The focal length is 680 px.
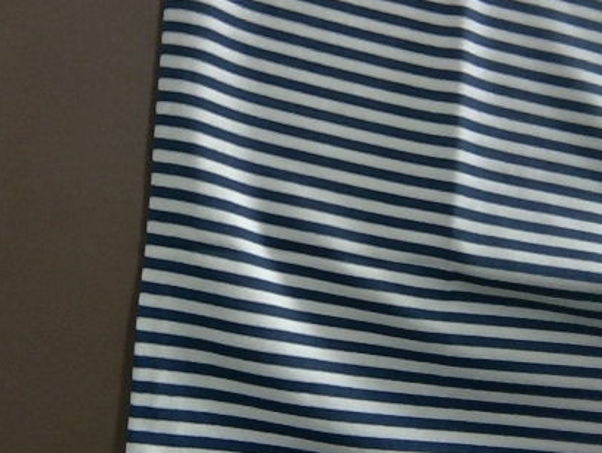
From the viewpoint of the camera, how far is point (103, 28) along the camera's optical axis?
17.9 centimetres

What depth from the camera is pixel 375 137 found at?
0.20 metres

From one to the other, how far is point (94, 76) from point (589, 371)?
0.538ft

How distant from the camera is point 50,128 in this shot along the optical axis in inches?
6.95

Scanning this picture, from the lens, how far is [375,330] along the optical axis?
19.6 cm

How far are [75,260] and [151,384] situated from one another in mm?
39

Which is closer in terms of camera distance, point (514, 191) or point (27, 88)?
point (27, 88)

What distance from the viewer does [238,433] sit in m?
0.19

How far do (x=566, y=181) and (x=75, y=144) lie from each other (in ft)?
0.47

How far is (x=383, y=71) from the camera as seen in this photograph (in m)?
0.20

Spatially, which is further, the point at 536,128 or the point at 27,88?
the point at 536,128

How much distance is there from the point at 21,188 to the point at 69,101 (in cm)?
2.6

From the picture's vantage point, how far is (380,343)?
19.6cm

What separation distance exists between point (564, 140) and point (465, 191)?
36mm

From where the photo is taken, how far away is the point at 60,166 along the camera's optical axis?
177 mm

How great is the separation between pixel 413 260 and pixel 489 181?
3.3 centimetres

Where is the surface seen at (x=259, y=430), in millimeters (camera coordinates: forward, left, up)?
(189, 11, -56)

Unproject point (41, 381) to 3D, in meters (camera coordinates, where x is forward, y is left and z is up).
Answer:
(0.177, 0.068, -0.041)

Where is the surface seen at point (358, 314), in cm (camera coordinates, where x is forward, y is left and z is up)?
(19.5, -1.6, -2.5)

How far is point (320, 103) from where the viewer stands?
7.57 inches
